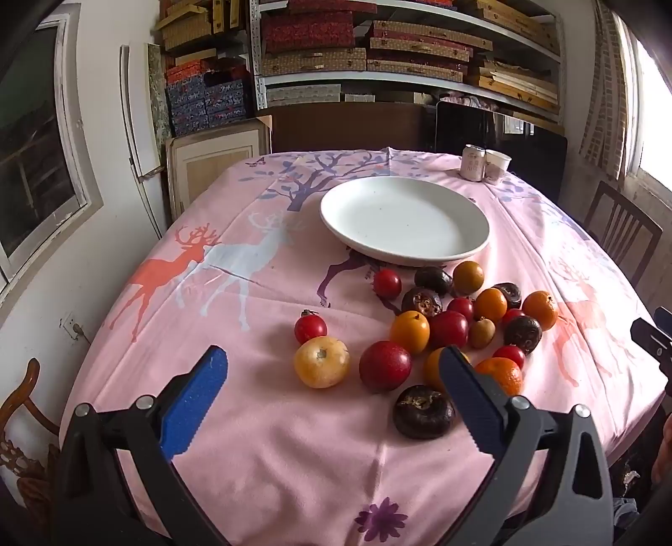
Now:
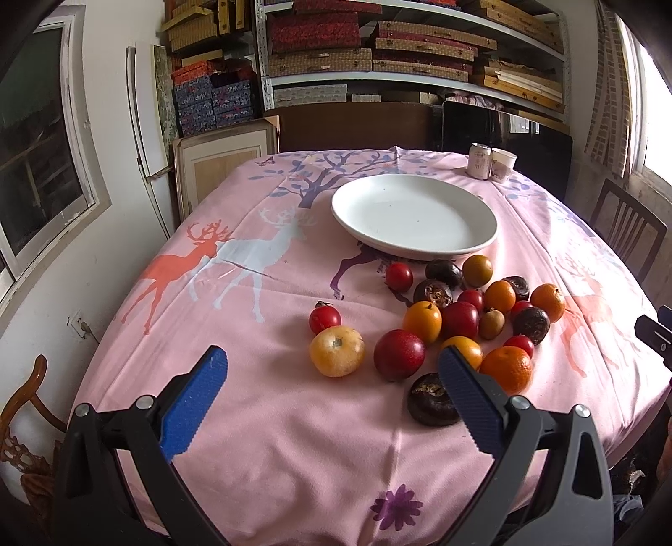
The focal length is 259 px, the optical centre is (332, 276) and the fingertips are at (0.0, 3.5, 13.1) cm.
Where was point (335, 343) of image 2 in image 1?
[319, 355]
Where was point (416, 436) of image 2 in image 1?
[401, 449]
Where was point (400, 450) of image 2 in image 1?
[384, 464]
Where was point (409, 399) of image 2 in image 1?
[394, 412]
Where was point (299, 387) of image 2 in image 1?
[284, 398]
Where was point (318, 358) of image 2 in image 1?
[303, 370]
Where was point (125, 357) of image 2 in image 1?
[114, 364]
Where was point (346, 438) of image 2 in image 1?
[330, 450]
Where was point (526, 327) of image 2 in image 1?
[516, 337]
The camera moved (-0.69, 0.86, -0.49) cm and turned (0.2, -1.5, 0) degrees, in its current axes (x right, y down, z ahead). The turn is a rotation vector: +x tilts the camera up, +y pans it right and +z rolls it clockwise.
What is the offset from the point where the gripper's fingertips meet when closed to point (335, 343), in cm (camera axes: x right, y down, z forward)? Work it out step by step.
In image 1: (319, 355)
Lens distortion: small
With the camera's turn undone = (319, 355) rotated by (-0.2, 1.5, 0) degrees = (326, 356)
Parallax in y = 356 - 343 = 13 px
Pixels from centre = 356 - 276 = 80 px
Depth = (focal length · move down - pixels from centre · move ahead) / parallax = (259 · 0.86 - 80 · (-0.49)) / 13 = (222.74 - (-39.2)) / 13 = 261.94 / 13 = 20.1 cm
Right of the camera ≈ 0.2 cm
Down from the camera ≈ 5.4 cm
Offset = (right, down, depth) - fingertips = (0.2, 5.4, 20.1) - (0.0, 3.5, 13.1) = (0.2, 1.9, 7.0) cm
Between the fingers? no
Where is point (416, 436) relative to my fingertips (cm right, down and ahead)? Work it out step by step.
In image 1: (401, 449)
Lens distortion: too large to triangulate
Depth ≈ 14.9 cm
Right of the camera ≈ 5.9 cm
Down from the camera ≈ 11.2 cm
Offset = (right, down, depth) - fingertips = (5.9, 11.2, 14.9) - (0.0, 3.5, 13.1) = (5.9, 7.7, 1.8) cm
Between the fingers? no
